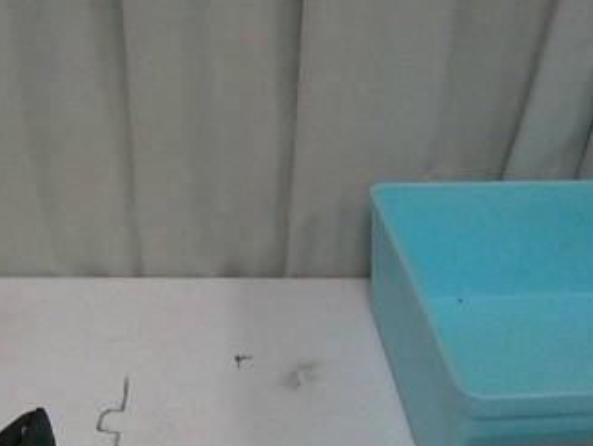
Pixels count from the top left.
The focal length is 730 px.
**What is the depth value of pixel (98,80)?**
Pixel (98,80) sits about 51.5 centimeters away.

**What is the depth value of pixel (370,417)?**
Pixel (370,417) sits about 47.3 centimeters away.

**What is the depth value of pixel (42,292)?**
Pixel (42,292) sits about 58.9 centimeters away.

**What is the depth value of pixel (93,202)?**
Pixel (93,202) sits about 56.9 centimeters away.

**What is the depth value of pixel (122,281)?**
Pixel (122,281) sits about 60.6 centimeters away.

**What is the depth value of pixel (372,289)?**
Pixel (372,289) sits about 55.2 centimeters away.

